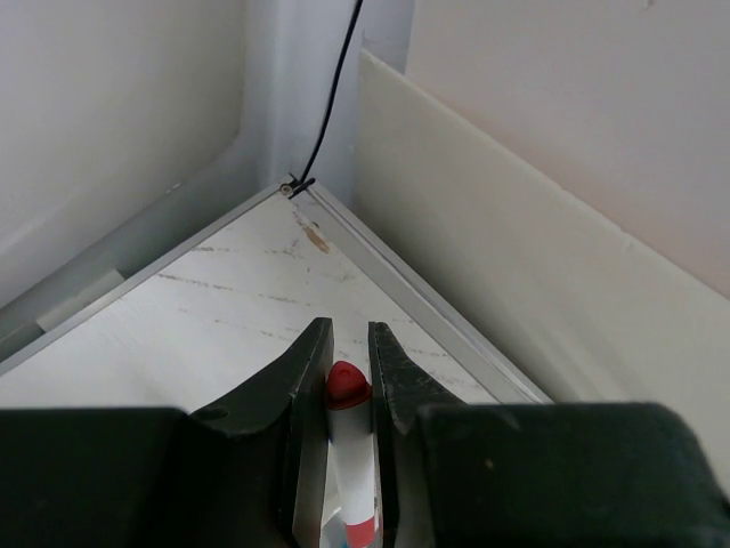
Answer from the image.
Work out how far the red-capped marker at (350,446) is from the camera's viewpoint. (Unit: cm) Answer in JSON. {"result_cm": 12.4}
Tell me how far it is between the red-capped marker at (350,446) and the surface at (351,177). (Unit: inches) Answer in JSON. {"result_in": 15.3}
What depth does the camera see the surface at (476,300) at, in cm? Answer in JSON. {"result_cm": 42.4}
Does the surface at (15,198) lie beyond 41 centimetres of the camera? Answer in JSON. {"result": false}
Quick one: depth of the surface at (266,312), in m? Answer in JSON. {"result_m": 0.357}
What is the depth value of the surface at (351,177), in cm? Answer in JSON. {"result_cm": 47.8}
